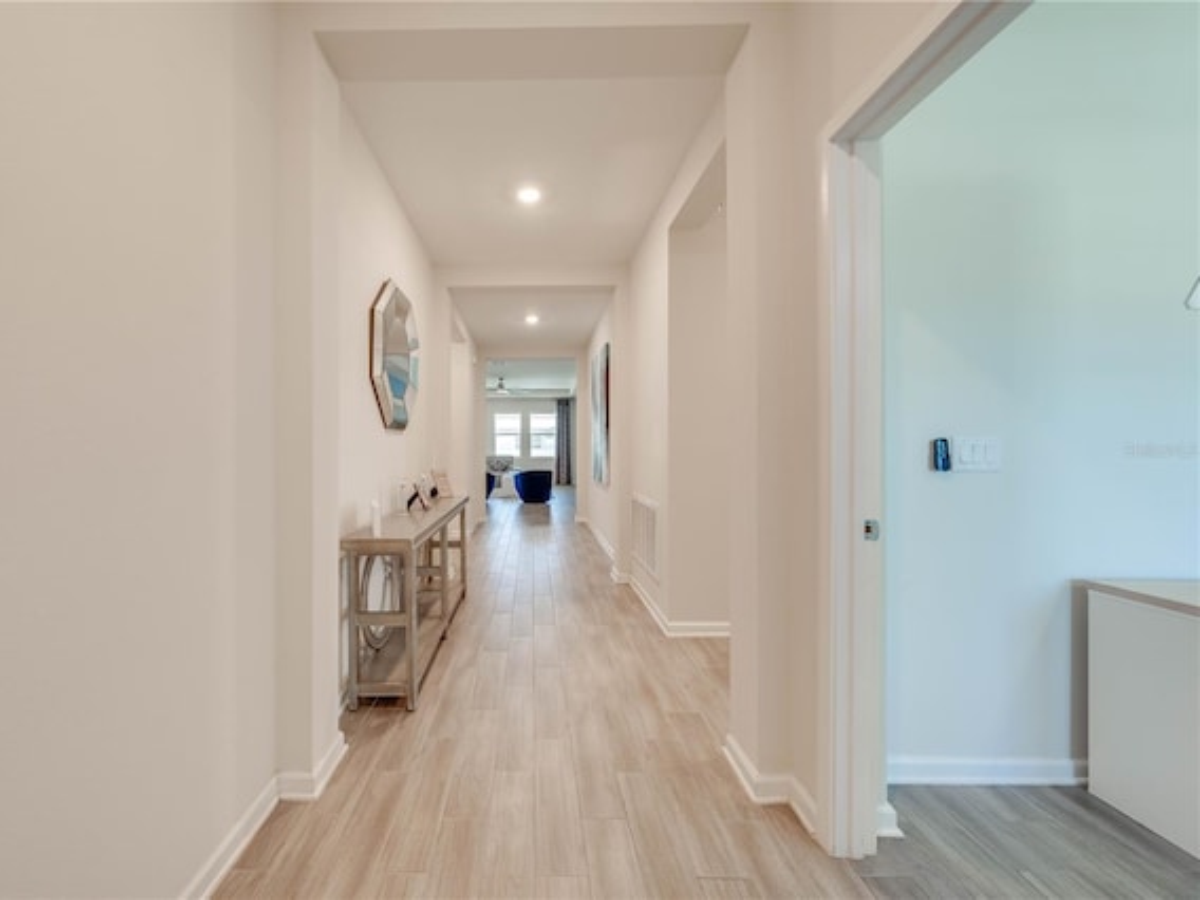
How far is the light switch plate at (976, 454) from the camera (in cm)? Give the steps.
Edge pixels: (952, 454), (1002, 454)
True size ~ 16.7 cm
Size in pixels = 1002 - 952 = 50 px
Focal length ~ 540 px
Distance from the camera = focal length * true size / size in pixels = 540 * 16.7 / 50 = 180.4 cm
